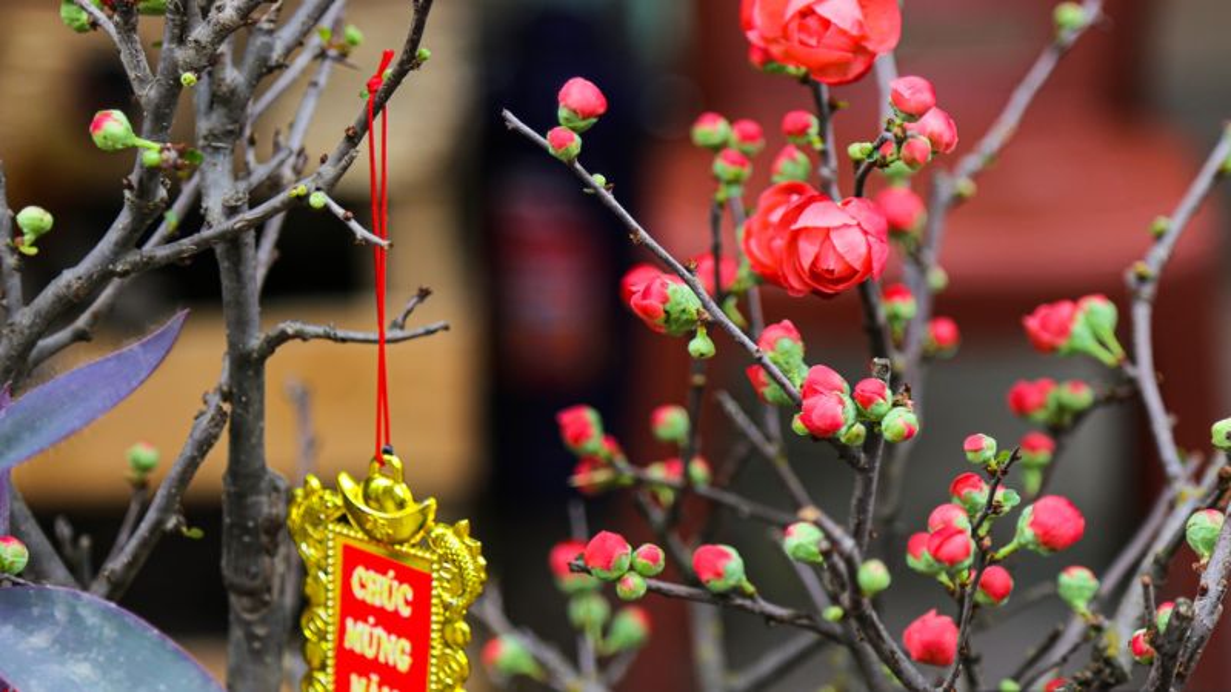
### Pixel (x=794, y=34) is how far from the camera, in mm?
735 mm

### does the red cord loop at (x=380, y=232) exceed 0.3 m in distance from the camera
yep

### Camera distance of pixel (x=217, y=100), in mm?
769 mm

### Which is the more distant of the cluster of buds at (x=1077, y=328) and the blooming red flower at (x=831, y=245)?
the cluster of buds

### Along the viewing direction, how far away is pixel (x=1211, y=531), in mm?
698 mm

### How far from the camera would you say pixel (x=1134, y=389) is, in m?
0.898 m

